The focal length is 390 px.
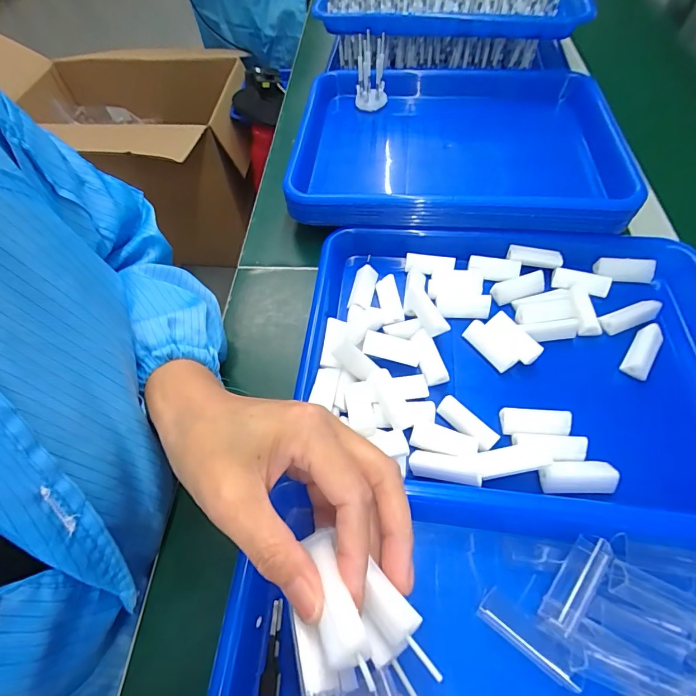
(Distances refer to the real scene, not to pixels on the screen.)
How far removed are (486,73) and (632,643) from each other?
1.792ft

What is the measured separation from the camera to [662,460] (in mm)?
296

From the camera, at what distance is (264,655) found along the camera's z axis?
235mm

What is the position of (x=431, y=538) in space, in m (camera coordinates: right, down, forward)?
(0.055, 0.125, 0.272)

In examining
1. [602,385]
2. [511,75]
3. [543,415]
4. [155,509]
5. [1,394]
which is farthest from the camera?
[511,75]

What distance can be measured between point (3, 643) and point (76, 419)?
0.09 meters

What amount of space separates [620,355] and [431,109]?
372 mm

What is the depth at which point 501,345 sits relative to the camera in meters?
0.32

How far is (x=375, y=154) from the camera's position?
0.44 meters

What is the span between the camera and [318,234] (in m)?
0.43

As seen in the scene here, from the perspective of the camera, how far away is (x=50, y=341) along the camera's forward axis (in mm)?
176

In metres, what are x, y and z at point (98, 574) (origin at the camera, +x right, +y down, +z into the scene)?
(-0.123, 0.111, 0.195)

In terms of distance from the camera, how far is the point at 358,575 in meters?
0.18

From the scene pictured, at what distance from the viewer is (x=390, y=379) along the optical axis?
12.20 inches

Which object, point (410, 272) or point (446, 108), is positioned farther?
point (446, 108)

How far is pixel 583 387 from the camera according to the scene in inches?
12.79

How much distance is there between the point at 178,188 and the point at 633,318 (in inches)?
39.74

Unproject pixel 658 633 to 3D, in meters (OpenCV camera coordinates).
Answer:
(0.171, 0.157, 0.234)

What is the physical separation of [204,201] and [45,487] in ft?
3.23

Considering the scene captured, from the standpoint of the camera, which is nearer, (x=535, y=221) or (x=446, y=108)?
(x=535, y=221)

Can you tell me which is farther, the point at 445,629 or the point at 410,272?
the point at 410,272

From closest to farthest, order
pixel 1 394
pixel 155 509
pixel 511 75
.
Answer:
pixel 1 394, pixel 155 509, pixel 511 75

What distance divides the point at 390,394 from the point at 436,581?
0.403 feet
